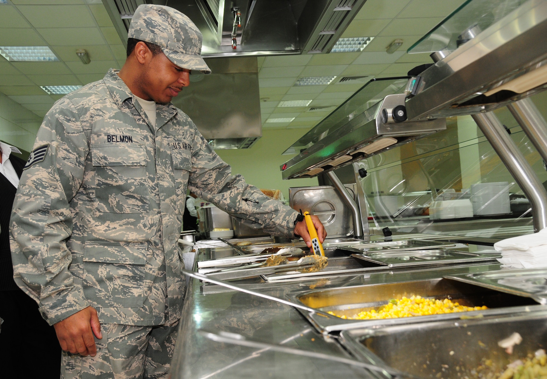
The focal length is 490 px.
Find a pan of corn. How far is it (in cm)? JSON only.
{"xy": [404, 304], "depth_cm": 95.4}
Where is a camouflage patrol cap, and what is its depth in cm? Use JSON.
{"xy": [170, 34], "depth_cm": 130.8}
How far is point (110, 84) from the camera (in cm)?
131.9
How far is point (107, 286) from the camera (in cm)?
119.4
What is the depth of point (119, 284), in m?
1.203
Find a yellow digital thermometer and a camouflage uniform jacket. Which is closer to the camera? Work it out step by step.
Yellow digital thermometer: at (313, 235), depth ≈ 146.2 cm
Camouflage uniform jacket: at (119, 207), depth ≈ 123.9 cm
Compare the depths: 123.9 < 146.2
Answer: camouflage uniform jacket
